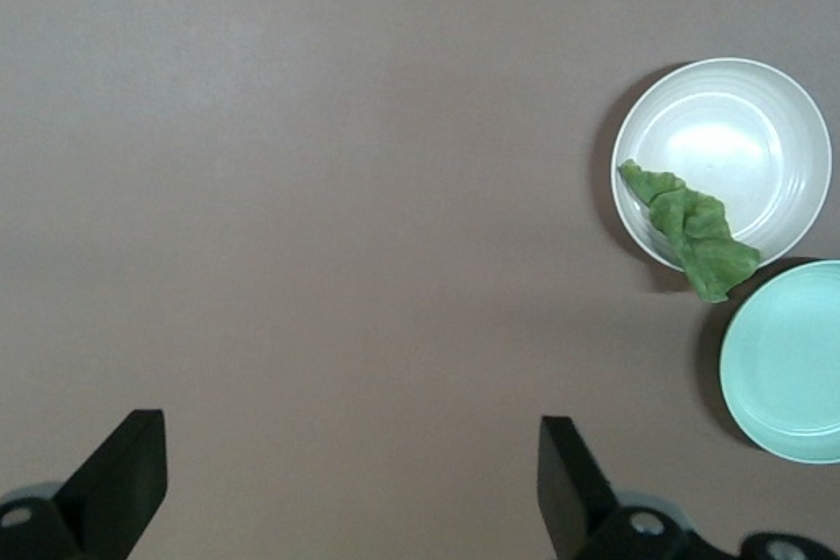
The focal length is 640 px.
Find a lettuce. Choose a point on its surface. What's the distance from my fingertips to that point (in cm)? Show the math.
Where the fingertips would meet: pixel (353, 446), depth ~ 16.4 cm
Lettuce: pixel (691, 230), depth ~ 57.1 cm
Forward = object depth - fingertip depth = 57.1 - 16.4 = 40.7 cm
Right of the fingertips ~ 28.0 cm
Down from the fingertips ~ -4.1 cm
Distance = sqrt(forward**2 + right**2 + down**2) = sqrt(40.7**2 + 28.0**2 + (-4.1)**2) = 49.6 cm
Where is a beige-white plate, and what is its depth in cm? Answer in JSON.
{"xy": [740, 126], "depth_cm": 58.2}
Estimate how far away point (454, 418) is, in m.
0.63
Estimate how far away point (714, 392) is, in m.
0.62
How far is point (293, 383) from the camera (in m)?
0.62
